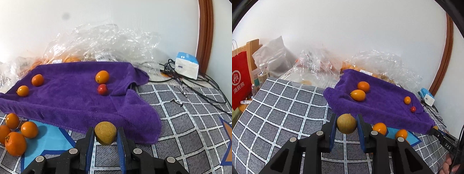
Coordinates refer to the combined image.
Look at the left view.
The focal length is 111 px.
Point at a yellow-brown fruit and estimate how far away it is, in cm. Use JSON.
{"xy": [105, 135], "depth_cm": 10.4}
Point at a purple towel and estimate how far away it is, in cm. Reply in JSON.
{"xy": [70, 98], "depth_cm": 23.5}
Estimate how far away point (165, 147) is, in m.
0.135
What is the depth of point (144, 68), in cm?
32.1
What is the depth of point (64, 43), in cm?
37.5
